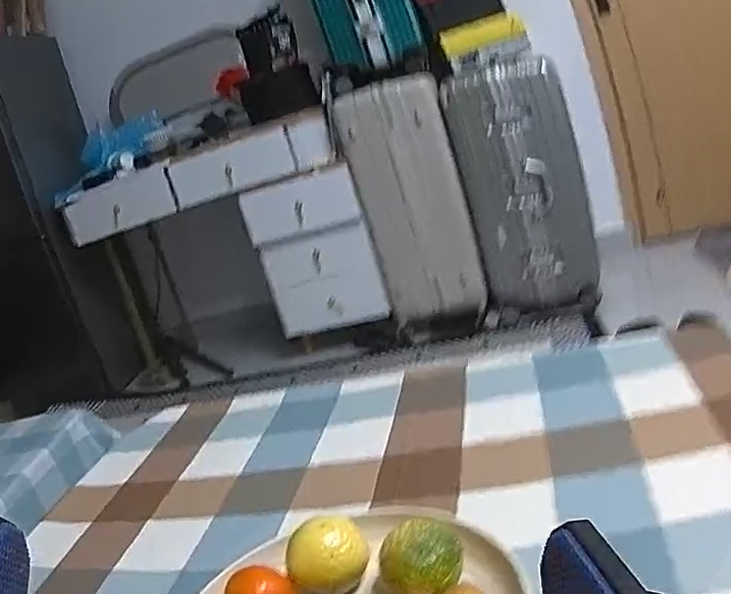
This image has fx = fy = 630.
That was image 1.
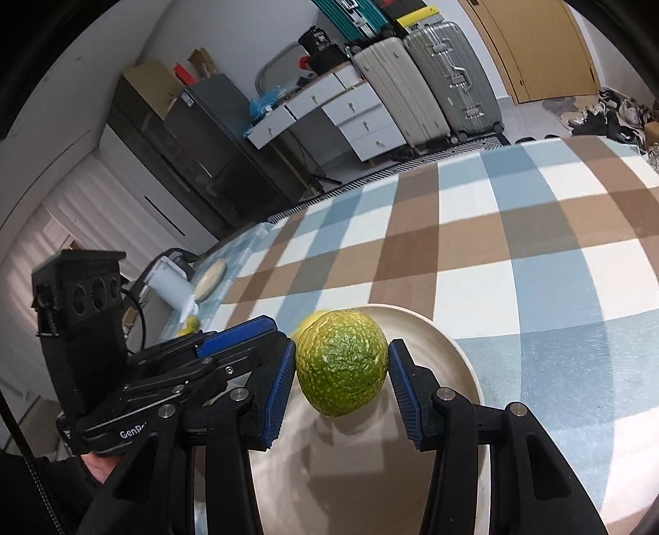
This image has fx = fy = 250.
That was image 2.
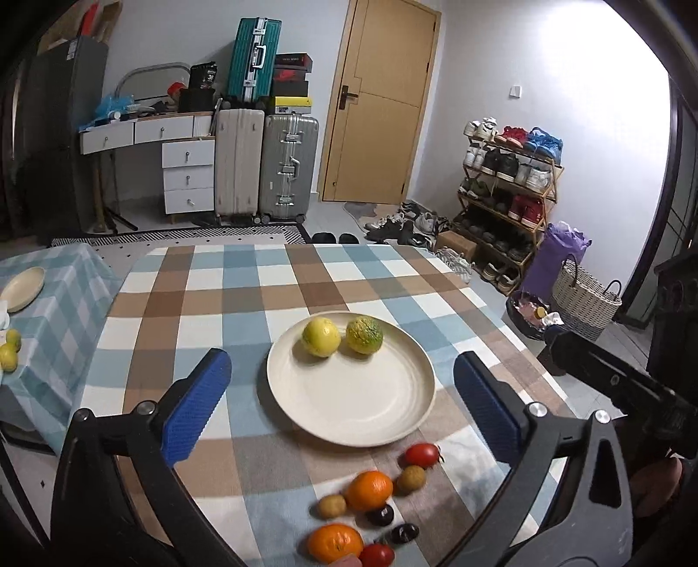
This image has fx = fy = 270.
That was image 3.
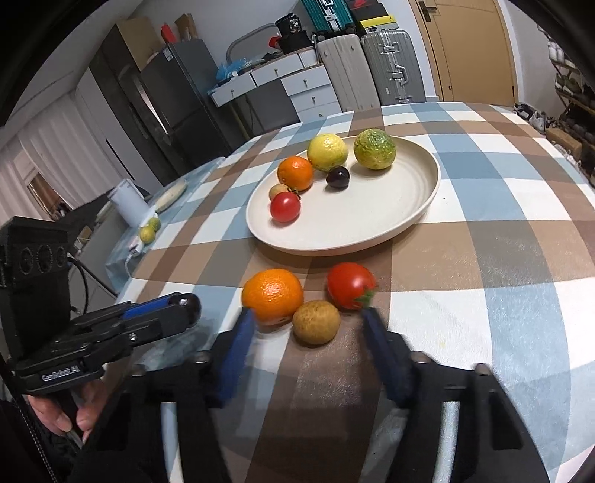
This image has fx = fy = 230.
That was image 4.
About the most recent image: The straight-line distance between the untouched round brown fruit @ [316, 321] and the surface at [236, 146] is 2.3 m.
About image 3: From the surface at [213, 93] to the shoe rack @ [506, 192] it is 2.0 m.
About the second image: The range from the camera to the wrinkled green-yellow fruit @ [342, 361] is 0.1 m.
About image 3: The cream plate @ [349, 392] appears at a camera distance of 0.3 m.
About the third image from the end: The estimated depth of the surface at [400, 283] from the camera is 0.2 m.
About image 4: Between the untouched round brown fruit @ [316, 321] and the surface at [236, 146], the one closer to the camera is the untouched round brown fruit @ [316, 321].
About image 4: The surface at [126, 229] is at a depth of 1.0 m.
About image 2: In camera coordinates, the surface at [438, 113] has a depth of 1.2 m.
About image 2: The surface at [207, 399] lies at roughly 0.1 m from the camera.
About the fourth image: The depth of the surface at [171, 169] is 2.3 m.
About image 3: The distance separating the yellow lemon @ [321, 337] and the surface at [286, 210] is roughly 1.6 m.
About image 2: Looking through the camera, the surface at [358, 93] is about 1.2 m away.
